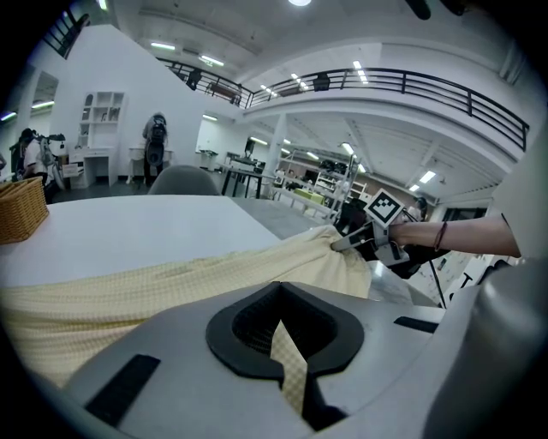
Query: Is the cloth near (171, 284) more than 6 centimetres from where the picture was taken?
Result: Yep.
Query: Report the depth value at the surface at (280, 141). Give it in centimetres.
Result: 318.4 centimetres.
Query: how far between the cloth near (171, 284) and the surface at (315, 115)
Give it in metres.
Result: 3.570 metres.
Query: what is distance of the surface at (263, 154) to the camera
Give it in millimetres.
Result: 6804 millimetres.
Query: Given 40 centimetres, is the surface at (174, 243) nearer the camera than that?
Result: Yep.
